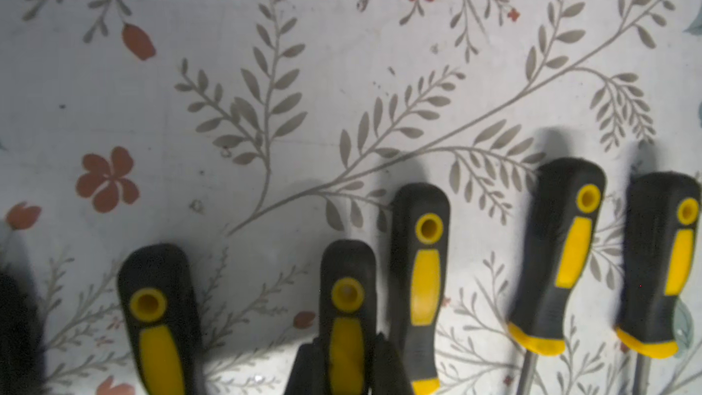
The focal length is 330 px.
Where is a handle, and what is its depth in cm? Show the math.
Location: (572, 182)
Edges: (530, 350), (576, 158)
Size in the image = sqrt((576 - 530)^2 + (350 - 158)^2) = 197 px
True size: about 6.0 cm
Depth = focal length * true size / size in the image = 330 * 6.0 / 197 = 10.1 cm
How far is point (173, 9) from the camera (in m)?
0.091
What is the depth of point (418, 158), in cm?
10.7
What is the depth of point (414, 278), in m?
0.095
